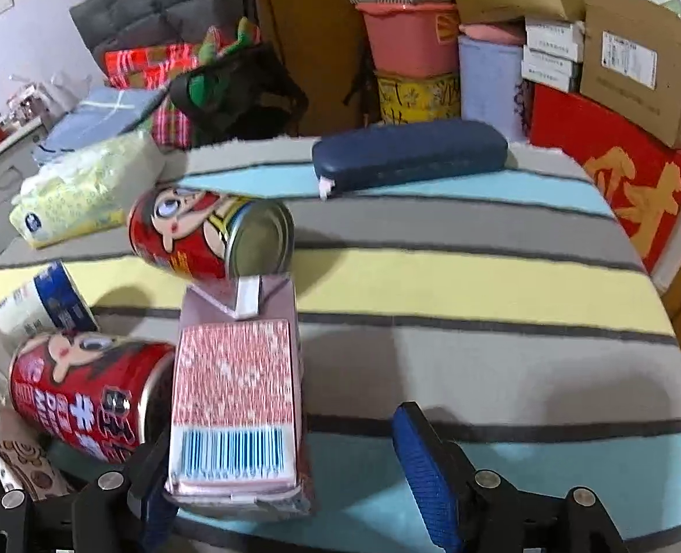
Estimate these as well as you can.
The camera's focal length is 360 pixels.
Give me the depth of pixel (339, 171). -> I'd estimate 9.0 inches.
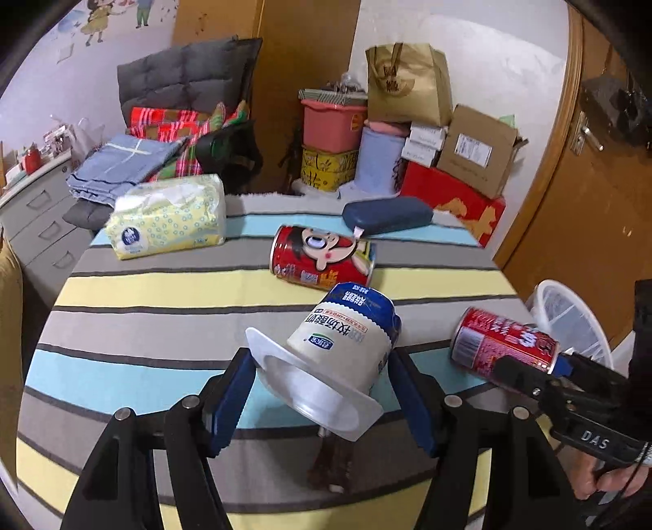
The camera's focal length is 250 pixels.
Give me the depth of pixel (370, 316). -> I'd estimate 4.4 inches.
